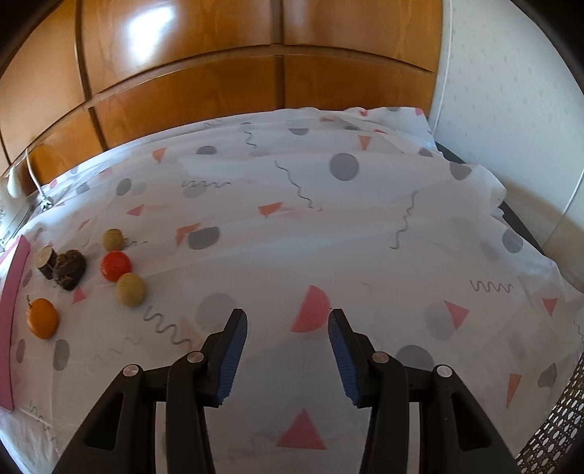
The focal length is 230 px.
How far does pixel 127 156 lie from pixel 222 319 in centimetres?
37.9

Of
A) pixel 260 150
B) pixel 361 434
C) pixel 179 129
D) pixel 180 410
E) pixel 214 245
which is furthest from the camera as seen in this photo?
pixel 179 129

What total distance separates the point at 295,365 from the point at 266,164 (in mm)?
205

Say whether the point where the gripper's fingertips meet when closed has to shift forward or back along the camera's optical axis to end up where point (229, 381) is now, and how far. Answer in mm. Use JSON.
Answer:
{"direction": "back", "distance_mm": 53}

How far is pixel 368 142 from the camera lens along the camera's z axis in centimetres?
30.0

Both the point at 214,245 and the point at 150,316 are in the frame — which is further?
the point at 214,245

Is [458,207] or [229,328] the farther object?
[458,207]

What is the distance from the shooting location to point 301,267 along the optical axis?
0.17m

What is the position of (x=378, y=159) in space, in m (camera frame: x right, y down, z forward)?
(0.094, -0.098, 0.204)

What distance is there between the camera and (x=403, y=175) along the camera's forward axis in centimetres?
20.2

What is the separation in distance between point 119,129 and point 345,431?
55.5 cm

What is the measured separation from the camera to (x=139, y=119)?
30.9cm

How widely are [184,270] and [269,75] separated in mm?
379

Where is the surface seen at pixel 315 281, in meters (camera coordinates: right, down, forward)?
(0.021, 0.020, 0.162)

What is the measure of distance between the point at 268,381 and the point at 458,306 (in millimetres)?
157

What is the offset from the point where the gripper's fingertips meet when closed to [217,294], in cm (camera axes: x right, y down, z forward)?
(-5.2, -0.7, 2.7)

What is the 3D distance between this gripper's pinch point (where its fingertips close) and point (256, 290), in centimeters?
3.9

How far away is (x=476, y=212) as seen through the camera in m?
0.19

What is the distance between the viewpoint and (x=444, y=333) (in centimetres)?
12.9

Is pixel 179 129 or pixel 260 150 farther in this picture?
pixel 179 129

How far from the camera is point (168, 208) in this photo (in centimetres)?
22.6

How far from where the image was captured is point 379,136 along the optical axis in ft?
1.00

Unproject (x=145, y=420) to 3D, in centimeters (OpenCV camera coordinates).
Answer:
(-4.7, 5.5, 4.7)

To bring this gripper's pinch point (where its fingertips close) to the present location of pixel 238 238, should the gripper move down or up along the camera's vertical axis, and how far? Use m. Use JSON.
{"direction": "up", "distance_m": 0.050}

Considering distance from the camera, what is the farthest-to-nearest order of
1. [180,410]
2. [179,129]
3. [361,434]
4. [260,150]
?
[179,129]
[260,150]
[361,434]
[180,410]

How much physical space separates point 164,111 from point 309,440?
0.50 meters

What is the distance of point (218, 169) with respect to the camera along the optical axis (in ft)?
0.87
